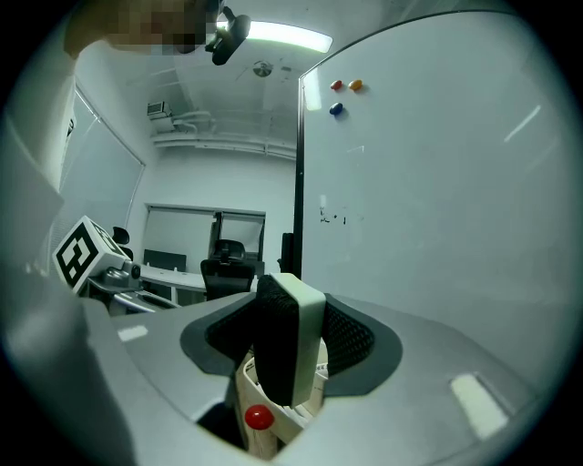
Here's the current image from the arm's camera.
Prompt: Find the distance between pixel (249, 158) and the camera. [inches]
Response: about 87.1 inches

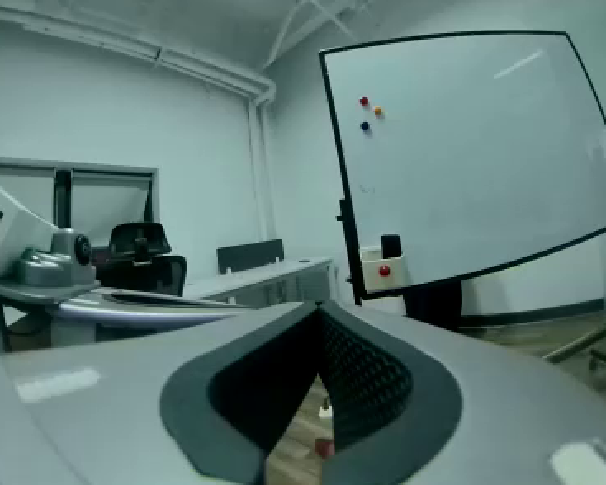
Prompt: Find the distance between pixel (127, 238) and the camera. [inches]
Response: about 48.3 inches

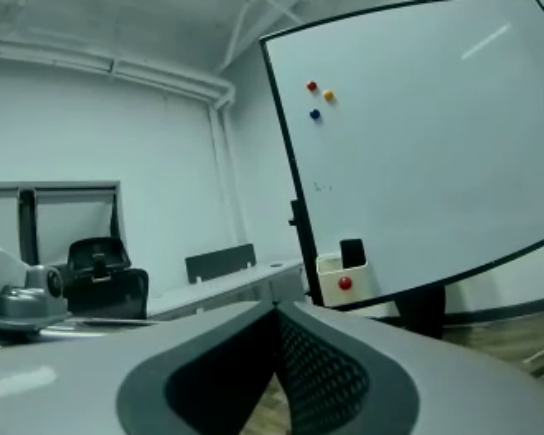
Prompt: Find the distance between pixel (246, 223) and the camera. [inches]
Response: about 116.3 inches

